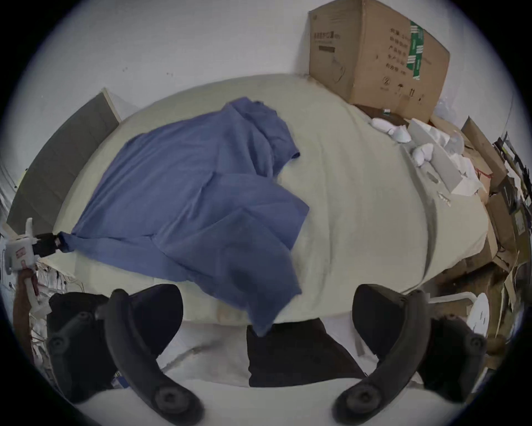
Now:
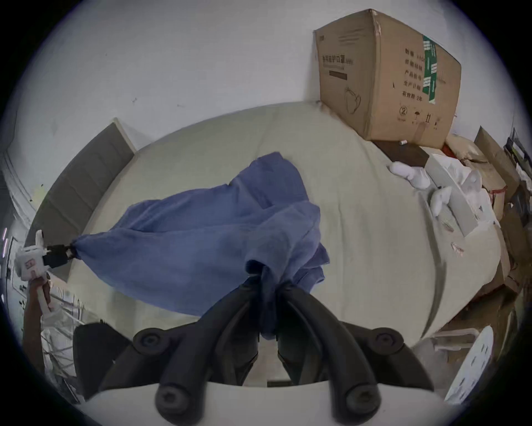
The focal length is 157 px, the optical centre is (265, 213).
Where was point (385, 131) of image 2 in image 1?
[367, 97]
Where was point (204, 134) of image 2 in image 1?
[191, 97]
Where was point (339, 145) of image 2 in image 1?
[323, 104]
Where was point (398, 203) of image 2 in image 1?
[379, 149]
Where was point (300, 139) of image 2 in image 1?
[286, 98]
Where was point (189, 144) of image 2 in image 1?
[176, 106]
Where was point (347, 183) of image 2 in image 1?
[328, 129]
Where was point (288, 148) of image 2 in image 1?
[274, 103]
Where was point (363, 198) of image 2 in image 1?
[344, 140]
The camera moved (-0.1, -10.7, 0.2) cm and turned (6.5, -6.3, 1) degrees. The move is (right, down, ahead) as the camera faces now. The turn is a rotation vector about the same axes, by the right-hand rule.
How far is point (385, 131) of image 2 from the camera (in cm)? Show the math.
In image 1: (367, 97)
Lens distortion: too large to triangulate
Depth by eye ≈ 42.6 cm
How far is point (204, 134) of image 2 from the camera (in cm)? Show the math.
In image 1: (191, 97)
Lens distortion: too large to triangulate
Depth by eye ≈ 71.8 cm
